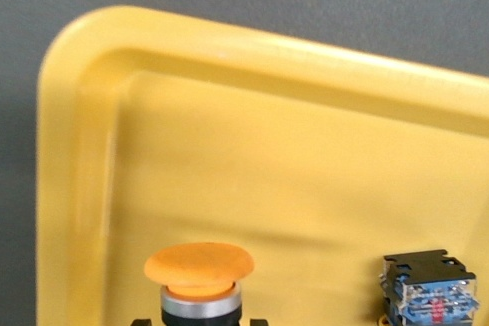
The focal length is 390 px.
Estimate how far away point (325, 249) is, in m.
0.206
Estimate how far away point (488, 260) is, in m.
0.206
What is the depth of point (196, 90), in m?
0.179
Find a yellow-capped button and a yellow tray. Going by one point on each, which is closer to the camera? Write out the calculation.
Yellow-capped button: at (195, 270), depth ≈ 13.0 cm
Yellow tray: at (319, 157), depth ≈ 18.9 cm
Comparison: 13.0 < 18.9
Closer: yellow-capped button
